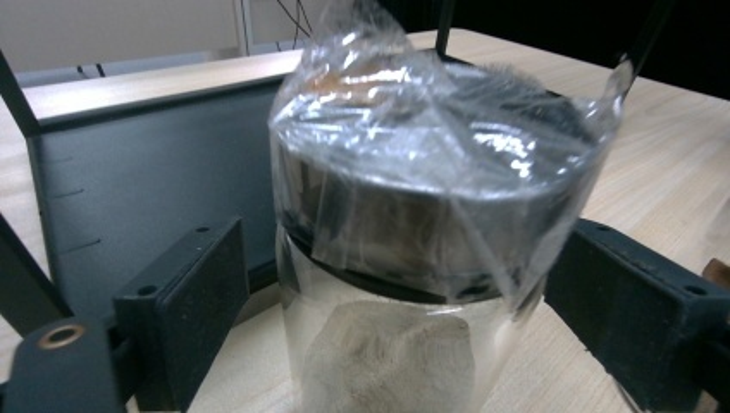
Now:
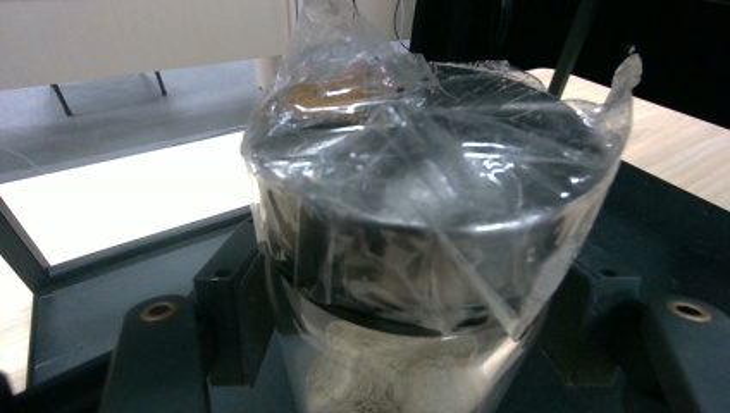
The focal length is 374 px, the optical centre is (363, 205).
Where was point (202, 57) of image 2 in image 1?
[149, 49]
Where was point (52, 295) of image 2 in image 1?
[42, 137]
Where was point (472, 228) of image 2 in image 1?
moved
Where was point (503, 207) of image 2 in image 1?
moved
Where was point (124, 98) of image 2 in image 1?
hidden
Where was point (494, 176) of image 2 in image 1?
moved
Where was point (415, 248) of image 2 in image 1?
moved
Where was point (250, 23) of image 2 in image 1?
[196, 15]
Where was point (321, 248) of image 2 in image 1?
on the gripper
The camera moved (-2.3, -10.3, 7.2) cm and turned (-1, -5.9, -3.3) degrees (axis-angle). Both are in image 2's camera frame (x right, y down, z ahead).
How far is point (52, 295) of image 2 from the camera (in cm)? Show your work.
Same point in image 1: (42, 137)
Lens distortion: small
With the camera's turn undone = (42, 137) rotated by (1, 5.9, 3.3) degrees = (107, 120)
Disparity in y = 120 - 295 = -175 px
Pixels from centre = 120 - 205 = -85 px
Depth = (focal length × move down - pixels from centre × move ahead) / disparity = (374 × (-10.3) - (-85) × 7.2) / (-175) = (-3852.2 - (-612)) / (-175) = -3240.2 / (-175) = 18.5 cm
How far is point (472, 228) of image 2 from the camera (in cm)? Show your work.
Same point in image 1: it moved, so can't triangulate
Depth ≈ 5.4 cm
